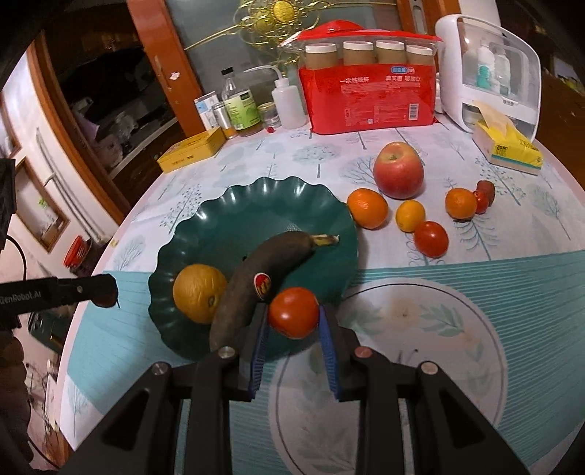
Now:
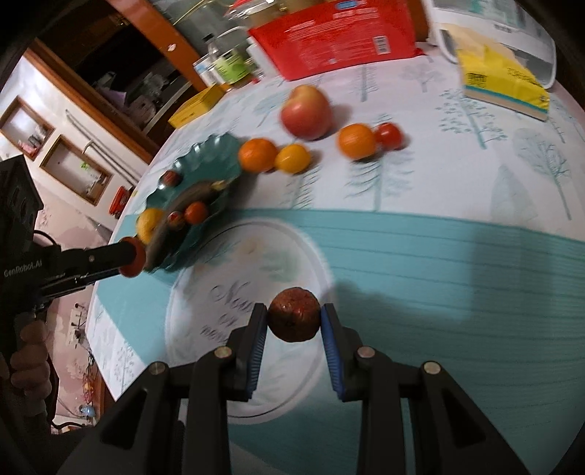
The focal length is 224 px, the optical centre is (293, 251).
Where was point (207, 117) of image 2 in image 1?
[213, 162]
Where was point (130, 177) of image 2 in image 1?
[88, 227]
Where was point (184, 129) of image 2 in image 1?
[179, 173]
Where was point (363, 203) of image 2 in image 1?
[481, 255]
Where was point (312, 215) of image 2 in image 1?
[449, 270]
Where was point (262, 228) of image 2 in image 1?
[405, 288]
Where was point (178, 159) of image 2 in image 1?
[204, 203]
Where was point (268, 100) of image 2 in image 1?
[307, 151]
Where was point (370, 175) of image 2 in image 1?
[472, 232]
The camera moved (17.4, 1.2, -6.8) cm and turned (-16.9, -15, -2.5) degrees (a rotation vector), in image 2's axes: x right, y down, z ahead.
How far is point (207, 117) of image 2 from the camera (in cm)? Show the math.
Match in image 1: (213, 162)
Lens distortion: too large to triangulate
Depth ≈ 48.1 cm
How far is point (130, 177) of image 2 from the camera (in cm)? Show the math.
Match in image 1: (88, 227)
Lens distortion: too large to triangulate
Depth ≈ 121.6 cm
